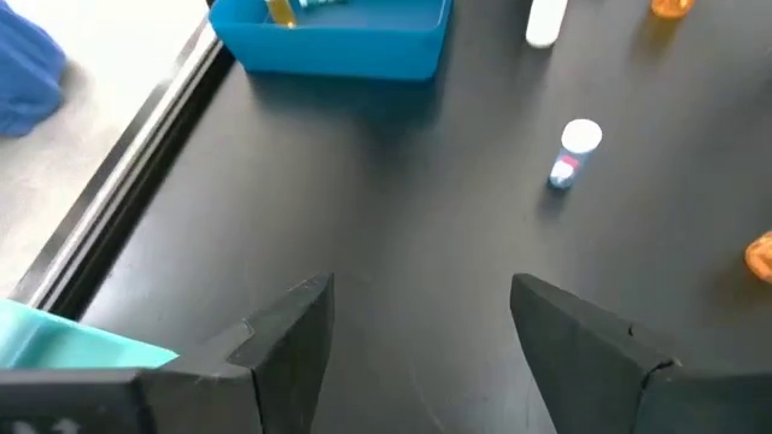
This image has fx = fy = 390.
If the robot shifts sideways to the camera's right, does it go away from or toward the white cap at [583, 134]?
toward

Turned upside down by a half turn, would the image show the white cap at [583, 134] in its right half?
no

